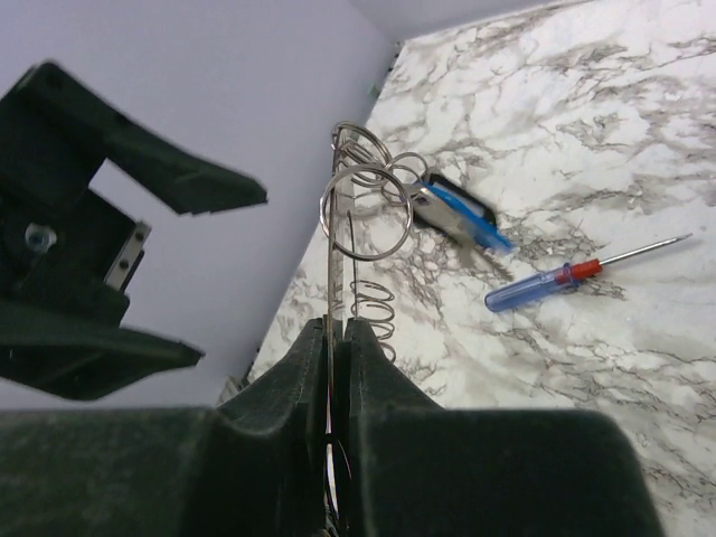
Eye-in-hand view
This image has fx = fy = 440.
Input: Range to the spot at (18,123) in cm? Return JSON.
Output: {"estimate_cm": 20.6}
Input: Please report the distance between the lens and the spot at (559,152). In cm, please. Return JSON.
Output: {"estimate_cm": 48.4}
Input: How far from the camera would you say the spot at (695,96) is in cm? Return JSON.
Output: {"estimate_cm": 39.6}
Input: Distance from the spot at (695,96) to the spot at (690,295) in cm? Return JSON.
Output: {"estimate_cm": 19.0}
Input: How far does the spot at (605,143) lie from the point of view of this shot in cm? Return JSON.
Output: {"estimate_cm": 44.7}
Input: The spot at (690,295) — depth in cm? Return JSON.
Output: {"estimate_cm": 34.9}
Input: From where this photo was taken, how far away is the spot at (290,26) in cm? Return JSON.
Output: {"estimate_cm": 75.3}
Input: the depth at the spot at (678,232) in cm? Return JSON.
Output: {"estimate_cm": 37.0}
